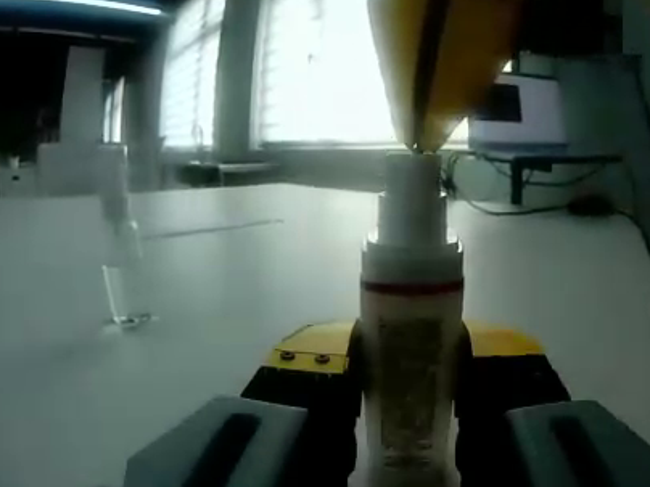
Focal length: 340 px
the white table at (x=240, y=285) distance from viewpoint = 30.9 cm
closest between the pump bottle at (x=409, y=365) and the spot at pixel (x=470, y=188) = The pump bottle at (x=409, y=365)
far object the spot at pixel (x=475, y=16) vs the spot at pixel (x=132, y=333) = The spot at pixel (x=132, y=333)
